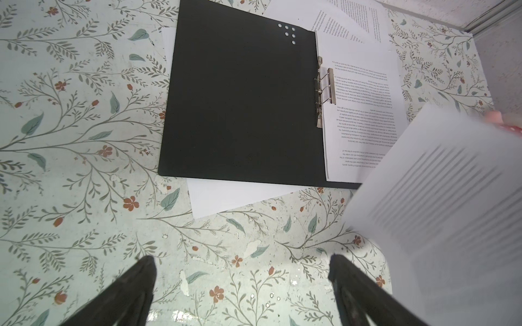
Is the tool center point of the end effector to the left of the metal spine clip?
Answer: yes
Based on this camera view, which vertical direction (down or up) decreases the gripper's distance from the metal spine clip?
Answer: up
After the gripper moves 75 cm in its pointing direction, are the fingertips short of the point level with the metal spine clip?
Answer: no
